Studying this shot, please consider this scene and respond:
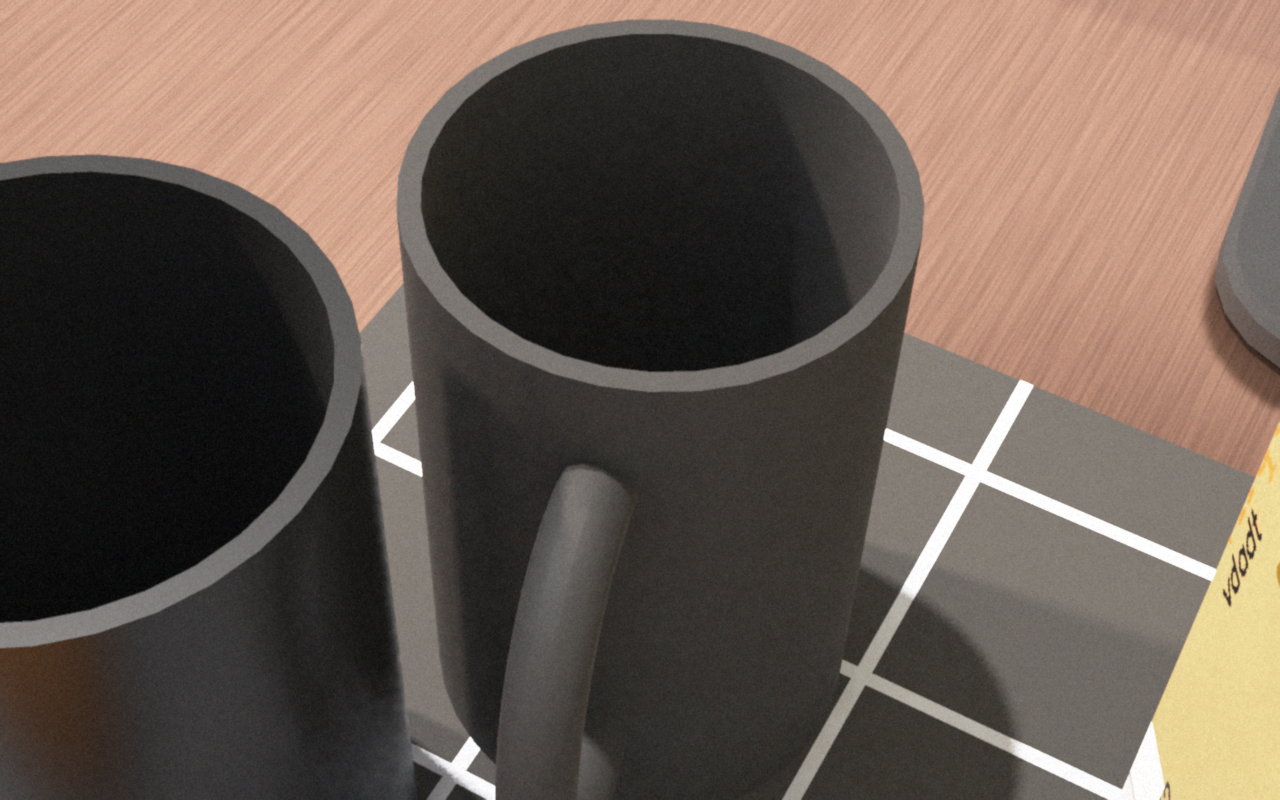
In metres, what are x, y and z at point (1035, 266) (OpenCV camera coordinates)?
(0.076, -0.026, 0.388)

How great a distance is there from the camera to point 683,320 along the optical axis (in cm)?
31.5

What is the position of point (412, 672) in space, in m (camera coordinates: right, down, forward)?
(-0.037, 0.044, 0.326)

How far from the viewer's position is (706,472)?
0.801ft

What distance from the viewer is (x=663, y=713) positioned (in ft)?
0.94

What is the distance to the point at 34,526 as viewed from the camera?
28.8 centimetres

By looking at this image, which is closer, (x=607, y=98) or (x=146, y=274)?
(x=146, y=274)

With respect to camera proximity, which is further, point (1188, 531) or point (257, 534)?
point (1188, 531)

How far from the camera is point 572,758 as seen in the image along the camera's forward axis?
0.773 feet

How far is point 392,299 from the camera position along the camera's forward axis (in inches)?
14.88

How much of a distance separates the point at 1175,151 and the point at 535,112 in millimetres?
182

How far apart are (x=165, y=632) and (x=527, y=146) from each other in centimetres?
10.0

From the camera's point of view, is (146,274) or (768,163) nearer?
(146,274)

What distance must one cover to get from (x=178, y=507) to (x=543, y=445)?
3.00 inches

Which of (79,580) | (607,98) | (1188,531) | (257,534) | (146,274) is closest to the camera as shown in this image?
(257,534)

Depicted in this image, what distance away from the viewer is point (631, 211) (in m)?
0.30

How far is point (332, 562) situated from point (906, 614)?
0.14 metres

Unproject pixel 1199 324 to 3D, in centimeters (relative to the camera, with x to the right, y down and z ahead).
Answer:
(10.5, -1.4, 37.9)

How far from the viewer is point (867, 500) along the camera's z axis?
280mm

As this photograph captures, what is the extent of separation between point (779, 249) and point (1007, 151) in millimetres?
129

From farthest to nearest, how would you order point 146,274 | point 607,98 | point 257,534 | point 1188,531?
point 1188,531 → point 607,98 → point 146,274 → point 257,534

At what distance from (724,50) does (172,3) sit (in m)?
0.20

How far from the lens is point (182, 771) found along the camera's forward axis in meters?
0.23
